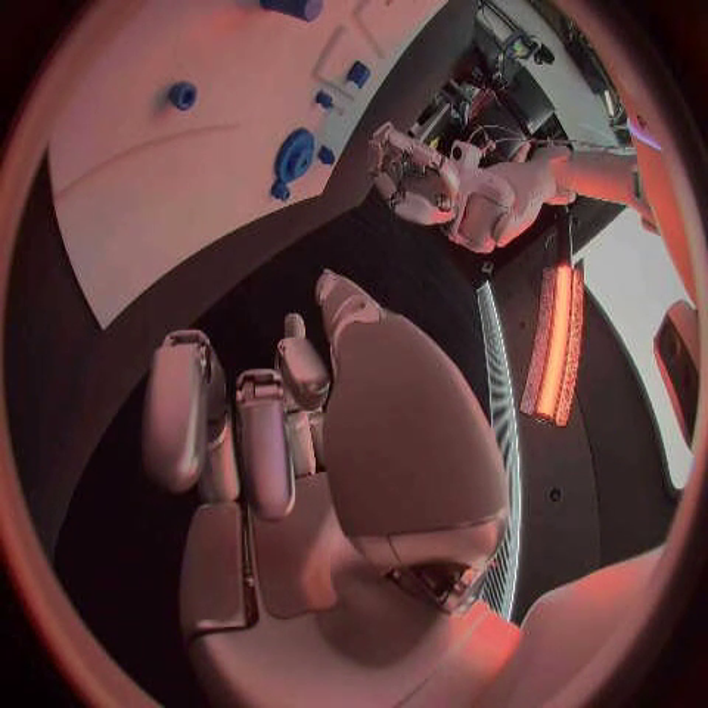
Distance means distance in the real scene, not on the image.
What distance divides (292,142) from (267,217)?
12.2 centimetres

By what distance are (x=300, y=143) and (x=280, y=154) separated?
2.5 centimetres

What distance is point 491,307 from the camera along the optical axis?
6.507 feet

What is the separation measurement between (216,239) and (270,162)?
3.78 inches

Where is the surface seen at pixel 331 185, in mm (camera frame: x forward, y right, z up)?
(381, -39, 301)

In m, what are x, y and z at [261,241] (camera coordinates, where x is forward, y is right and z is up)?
(0.304, -0.150, 0.157)

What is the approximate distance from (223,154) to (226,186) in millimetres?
34

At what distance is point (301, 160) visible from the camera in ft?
0.64

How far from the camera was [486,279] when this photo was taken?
233.2 cm

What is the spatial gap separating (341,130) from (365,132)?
0.335 feet

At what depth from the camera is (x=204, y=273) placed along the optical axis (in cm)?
21.4

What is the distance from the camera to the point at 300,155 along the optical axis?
18.9cm

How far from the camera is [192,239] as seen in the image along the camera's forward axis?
155mm

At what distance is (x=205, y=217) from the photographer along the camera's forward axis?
0.15 m

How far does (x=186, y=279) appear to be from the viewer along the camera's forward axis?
0.607 ft

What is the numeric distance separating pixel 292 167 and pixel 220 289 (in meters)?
0.19

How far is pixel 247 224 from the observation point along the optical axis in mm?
236

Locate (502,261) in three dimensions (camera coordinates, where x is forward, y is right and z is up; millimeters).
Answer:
(2061, 2026, 981)
